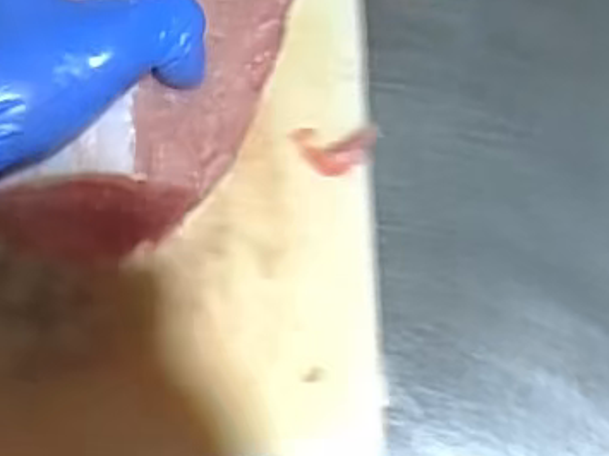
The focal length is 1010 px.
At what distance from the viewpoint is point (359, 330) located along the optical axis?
1.473 feet

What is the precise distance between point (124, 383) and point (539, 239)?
360mm

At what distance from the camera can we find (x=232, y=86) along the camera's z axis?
35.1 centimetres

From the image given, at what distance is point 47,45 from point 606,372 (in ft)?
1.551

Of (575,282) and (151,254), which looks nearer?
(151,254)

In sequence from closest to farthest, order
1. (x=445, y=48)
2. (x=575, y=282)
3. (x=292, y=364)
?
1. (x=292, y=364)
2. (x=575, y=282)
3. (x=445, y=48)

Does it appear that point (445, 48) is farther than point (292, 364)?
Yes

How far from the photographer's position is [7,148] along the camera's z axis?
29.2 centimetres

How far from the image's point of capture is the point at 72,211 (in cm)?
33.0

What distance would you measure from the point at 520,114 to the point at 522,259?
109mm

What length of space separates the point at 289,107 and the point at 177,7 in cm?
18.3

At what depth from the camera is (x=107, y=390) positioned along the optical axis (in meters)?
0.428

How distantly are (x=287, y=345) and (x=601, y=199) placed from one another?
0.343 m

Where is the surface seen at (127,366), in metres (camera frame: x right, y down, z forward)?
(-0.077, 0.060, 0.432)

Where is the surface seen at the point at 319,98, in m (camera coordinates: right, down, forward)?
(0.006, -0.062, 0.500)

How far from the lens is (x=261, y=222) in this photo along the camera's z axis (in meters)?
0.468

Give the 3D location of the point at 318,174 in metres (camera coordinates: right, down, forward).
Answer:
(0.005, -0.025, 0.480)

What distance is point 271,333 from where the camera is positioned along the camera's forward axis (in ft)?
1.456

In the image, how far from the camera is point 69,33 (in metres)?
0.297

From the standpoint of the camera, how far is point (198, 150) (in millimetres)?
333

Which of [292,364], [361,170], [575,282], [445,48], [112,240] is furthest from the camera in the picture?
[445,48]

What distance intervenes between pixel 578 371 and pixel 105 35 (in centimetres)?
45.2
